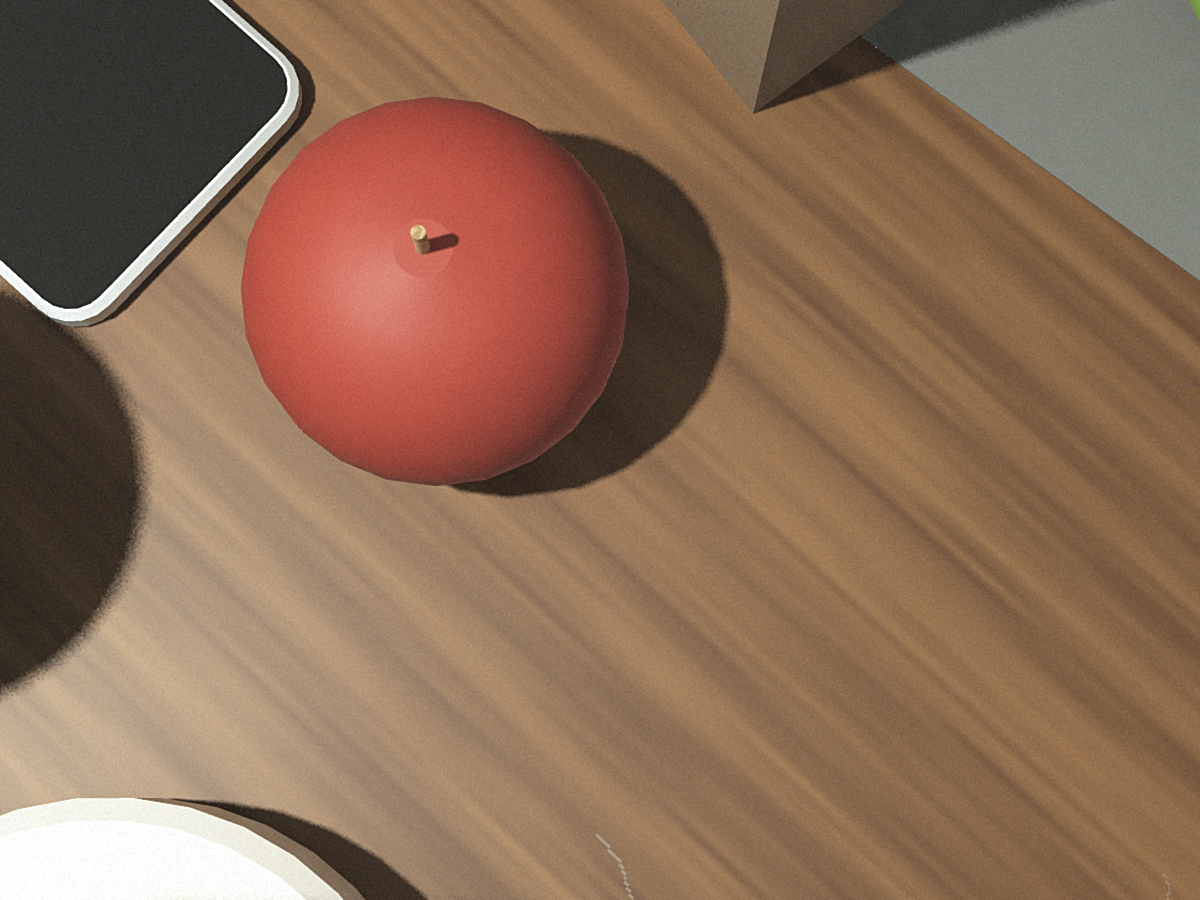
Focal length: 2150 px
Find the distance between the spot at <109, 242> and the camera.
42.5 cm
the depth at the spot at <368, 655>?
42.0 cm
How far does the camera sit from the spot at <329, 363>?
37.0 cm
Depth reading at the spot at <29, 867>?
37.9 cm
